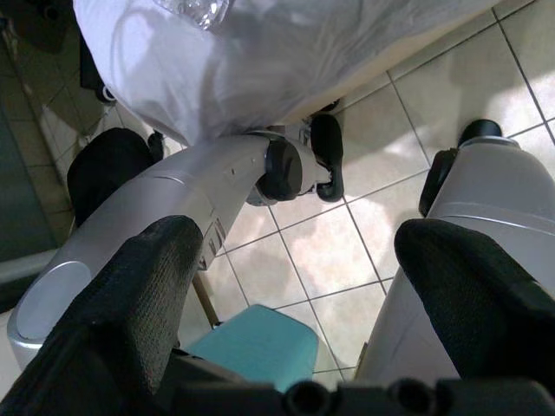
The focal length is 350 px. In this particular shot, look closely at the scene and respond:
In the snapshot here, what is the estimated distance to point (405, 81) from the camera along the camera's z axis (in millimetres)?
631

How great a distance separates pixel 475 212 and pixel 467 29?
0.525 meters

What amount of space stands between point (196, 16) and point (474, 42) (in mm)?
486

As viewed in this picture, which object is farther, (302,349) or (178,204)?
(302,349)

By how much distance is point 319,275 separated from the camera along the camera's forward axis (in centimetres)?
83.0

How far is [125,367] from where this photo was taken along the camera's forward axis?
0.206ft

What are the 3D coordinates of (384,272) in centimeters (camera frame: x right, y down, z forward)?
(22.4, 14.1, 74.6)

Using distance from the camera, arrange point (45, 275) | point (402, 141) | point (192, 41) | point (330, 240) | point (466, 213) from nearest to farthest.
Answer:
1. point (466, 213)
2. point (45, 275)
3. point (192, 41)
4. point (402, 141)
5. point (330, 240)

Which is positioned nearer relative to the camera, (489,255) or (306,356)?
(489,255)

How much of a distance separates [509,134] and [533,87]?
7.6 cm

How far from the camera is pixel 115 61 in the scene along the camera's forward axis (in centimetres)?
36.1

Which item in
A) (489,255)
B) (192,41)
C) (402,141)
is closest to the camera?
(489,255)

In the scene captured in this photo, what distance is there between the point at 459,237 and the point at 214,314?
103.7 cm

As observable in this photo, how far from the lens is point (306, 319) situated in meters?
0.884

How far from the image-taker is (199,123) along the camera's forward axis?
0.387m

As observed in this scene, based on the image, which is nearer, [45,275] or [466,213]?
[466,213]

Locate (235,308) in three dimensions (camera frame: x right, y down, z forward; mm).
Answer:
(-122, 291, 997)

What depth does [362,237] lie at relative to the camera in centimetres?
75.1

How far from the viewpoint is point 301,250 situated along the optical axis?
83.7 cm

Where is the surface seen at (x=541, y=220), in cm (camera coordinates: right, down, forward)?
(12.7, 0.7, 17.0)

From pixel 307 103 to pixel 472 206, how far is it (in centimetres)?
33.7

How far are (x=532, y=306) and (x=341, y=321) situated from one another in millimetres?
824

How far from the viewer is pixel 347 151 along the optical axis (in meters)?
0.718
